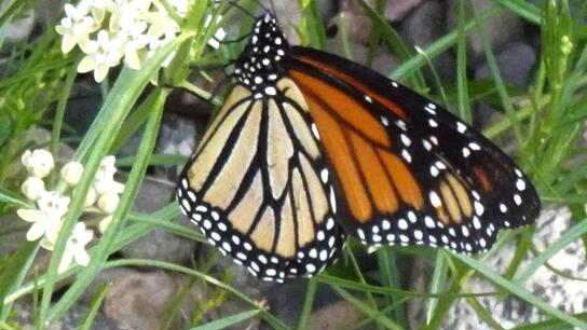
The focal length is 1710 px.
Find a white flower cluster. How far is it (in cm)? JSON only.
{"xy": [60, 203], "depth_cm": 27.0}
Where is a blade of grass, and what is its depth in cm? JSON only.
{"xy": [95, 155], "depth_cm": 25.4}
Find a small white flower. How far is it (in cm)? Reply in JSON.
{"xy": [45, 216], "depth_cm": 26.9}
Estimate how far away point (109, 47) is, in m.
0.27
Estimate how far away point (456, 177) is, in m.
0.34
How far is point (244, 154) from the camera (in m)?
0.36
